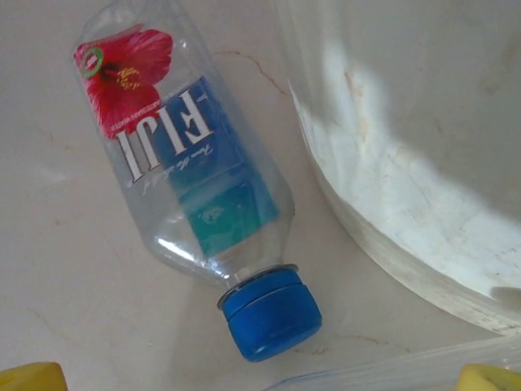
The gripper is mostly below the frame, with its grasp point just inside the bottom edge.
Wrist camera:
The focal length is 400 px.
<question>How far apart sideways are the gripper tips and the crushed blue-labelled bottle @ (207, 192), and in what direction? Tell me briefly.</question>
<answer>Roughly 1.8cm left.</answer>
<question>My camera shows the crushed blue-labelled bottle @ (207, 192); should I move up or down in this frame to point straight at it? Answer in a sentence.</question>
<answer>It has to go up to point at the crushed blue-labelled bottle @ (207, 192).</answer>
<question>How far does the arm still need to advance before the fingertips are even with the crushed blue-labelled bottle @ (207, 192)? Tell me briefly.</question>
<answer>Looks like 5.5cm.</answer>
